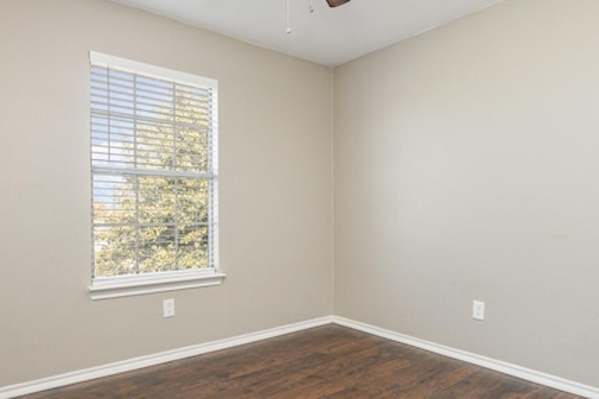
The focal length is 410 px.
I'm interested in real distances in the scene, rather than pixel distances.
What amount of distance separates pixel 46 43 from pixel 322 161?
2.29 m

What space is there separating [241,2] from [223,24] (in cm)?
38

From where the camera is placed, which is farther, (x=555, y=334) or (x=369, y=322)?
(x=369, y=322)

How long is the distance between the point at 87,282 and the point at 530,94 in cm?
308

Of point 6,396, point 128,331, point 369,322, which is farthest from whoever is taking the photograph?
point 369,322

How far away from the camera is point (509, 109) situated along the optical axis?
2.71m

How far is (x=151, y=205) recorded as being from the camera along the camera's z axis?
9.69 feet

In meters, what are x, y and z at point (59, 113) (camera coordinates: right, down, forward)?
(-1.48, -0.52, 2.59)

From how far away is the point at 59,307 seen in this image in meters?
2.56

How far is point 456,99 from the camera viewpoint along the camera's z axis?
3.01 metres

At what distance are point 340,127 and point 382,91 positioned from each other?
22.2 inches

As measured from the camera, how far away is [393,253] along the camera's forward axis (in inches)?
135

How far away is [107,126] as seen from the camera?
2797 mm

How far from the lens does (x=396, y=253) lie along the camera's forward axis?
3.40m

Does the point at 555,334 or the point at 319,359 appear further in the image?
the point at 319,359

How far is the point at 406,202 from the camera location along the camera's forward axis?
3.33 metres

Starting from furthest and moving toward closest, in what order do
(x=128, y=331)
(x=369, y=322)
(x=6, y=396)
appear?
1. (x=369, y=322)
2. (x=128, y=331)
3. (x=6, y=396)

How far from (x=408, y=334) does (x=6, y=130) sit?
309 cm

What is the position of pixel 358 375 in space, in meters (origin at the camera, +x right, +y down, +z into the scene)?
(0.39, 1.16, 2.63)

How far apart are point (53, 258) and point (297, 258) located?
1.91 metres

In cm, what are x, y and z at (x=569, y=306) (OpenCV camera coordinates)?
(162, 64, 239)

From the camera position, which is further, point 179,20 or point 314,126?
point 314,126

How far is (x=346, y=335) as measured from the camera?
3529mm
